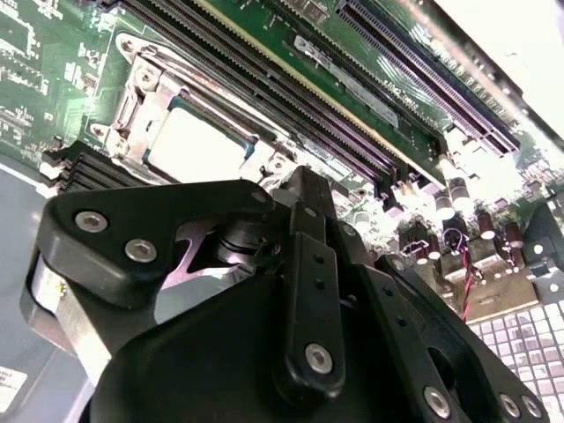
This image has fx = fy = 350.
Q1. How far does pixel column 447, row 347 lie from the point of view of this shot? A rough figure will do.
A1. 10cm

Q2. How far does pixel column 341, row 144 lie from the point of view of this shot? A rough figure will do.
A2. 16cm

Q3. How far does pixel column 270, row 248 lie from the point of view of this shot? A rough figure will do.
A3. 11cm

